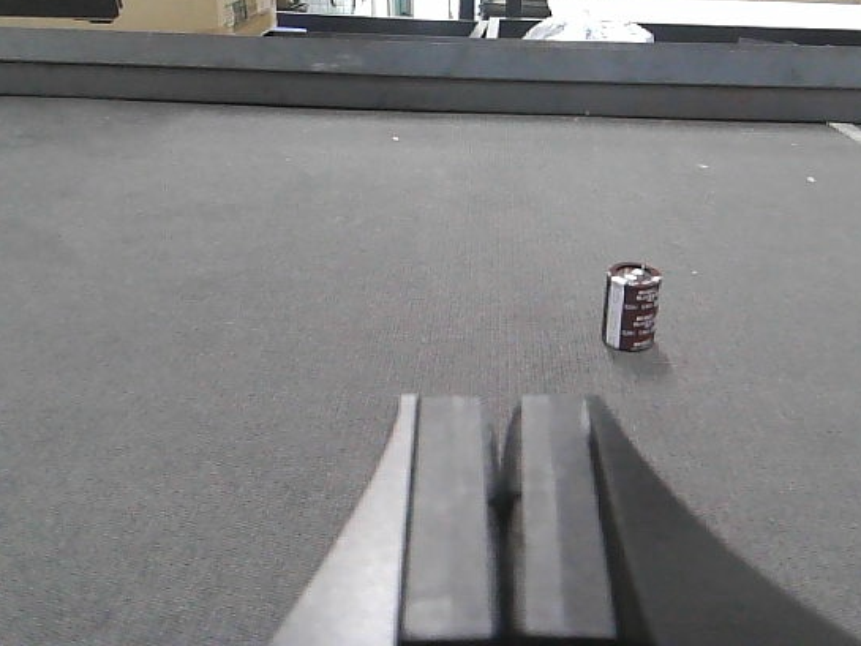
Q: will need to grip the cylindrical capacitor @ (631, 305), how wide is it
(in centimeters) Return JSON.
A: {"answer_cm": 3}
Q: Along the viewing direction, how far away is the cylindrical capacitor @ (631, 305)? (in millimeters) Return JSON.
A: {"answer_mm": 427}
